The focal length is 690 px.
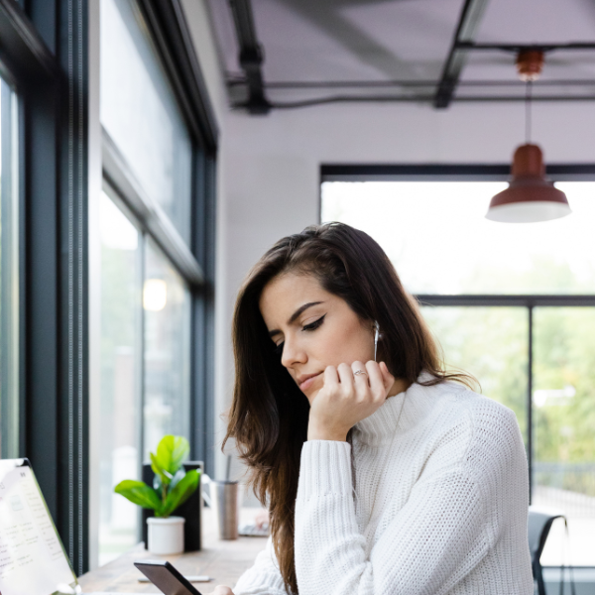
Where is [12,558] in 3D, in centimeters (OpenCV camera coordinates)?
(-41, 38, 101)

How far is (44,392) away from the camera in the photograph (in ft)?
4.73

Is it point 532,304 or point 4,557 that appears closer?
point 4,557

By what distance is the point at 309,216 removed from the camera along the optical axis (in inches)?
163

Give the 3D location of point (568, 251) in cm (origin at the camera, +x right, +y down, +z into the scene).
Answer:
(167, -28, 426)

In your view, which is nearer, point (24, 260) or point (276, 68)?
point (24, 260)

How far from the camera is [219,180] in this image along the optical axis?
3.93 metres

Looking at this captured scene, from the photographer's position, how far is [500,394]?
4.20m

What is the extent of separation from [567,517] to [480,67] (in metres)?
2.72

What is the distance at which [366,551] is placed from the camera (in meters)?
1.10

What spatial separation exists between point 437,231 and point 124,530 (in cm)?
274

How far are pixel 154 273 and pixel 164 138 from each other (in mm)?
604

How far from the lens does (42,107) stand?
1.50 meters

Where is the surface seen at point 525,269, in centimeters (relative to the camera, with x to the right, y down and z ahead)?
(139, -17, 423)

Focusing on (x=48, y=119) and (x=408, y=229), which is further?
(x=408, y=229)

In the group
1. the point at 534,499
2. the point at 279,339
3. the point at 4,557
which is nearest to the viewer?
the point at 4,557

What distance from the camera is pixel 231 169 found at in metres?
4.21

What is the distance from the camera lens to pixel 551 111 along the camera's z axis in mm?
4188

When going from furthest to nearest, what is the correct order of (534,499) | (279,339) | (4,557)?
(534,499)
(279,339)
(4,557)

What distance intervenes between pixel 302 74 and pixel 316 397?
3.34 meters

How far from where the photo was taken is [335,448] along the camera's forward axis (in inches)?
45.4

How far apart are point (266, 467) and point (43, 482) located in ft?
1.52

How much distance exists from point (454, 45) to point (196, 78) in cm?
138
